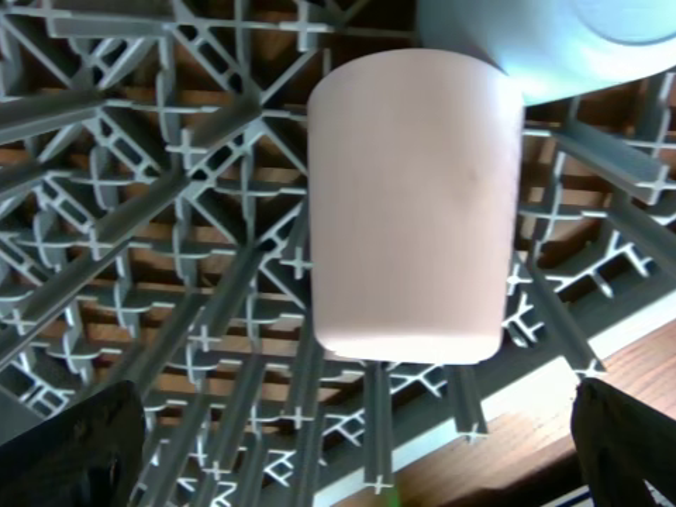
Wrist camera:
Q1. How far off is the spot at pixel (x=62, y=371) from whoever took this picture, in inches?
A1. From the viewpoint of this photo, the spot at pixel (x=62, y=371) is 12.2 in away.

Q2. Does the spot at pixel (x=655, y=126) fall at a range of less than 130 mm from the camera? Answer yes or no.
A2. No.

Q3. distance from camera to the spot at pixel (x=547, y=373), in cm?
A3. In this image, the depth of the spot at pixel (x=547, y=373) is roughly 25.1 cm.

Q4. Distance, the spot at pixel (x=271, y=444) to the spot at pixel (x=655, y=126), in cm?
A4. The segment joining the spot at pixel (x=271, y=444) and the spot at pixel (x=655, y=126) has a length of 29.1 cm.

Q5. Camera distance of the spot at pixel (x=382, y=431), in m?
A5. Relative to the camera, the spot at pixel (x=382, y=431) sits at a depth of 0.232 m.

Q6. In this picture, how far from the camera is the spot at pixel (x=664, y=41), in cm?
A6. In this image, the depth of the spot at pixel (x=664, y=41) is roughly 10.8 cm.

